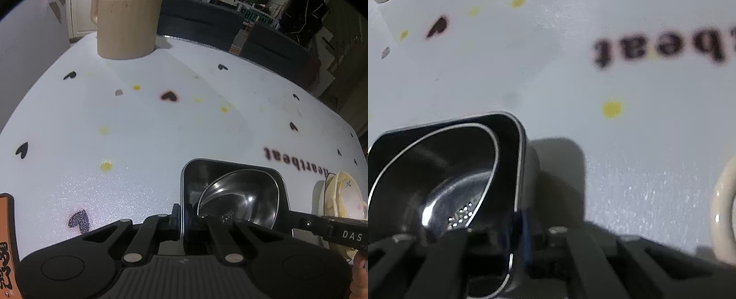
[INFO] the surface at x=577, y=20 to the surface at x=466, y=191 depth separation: 6.0 cm
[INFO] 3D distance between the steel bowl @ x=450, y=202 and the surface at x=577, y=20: 17.0 cm
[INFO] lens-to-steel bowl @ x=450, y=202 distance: 19.4 cm
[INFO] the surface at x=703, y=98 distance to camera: 19.2 cm
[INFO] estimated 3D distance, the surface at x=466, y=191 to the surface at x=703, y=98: 15.7 cm
